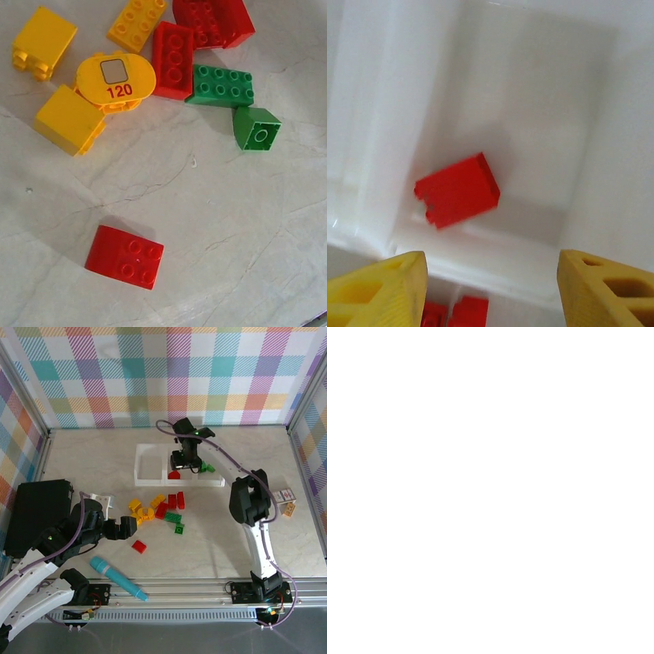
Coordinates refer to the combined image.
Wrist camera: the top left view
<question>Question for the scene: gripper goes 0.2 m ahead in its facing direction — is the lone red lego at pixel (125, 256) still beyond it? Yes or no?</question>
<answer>no</answer>
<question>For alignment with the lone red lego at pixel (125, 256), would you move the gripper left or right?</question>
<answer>left</answer>
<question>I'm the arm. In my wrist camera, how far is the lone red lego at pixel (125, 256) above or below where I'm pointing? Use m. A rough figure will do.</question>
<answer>down: 0.12 m</answer>
